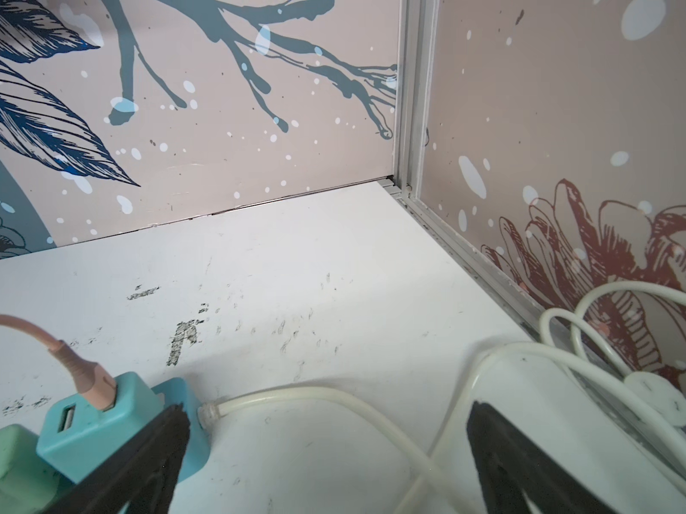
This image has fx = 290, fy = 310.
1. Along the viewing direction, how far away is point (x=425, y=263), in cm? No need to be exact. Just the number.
32
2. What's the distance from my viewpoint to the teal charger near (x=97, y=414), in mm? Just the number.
131
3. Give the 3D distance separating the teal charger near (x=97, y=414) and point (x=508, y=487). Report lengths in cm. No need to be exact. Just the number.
17
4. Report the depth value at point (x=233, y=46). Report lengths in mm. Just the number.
371
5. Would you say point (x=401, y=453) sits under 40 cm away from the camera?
yes
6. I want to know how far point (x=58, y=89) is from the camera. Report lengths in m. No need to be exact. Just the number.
0.34
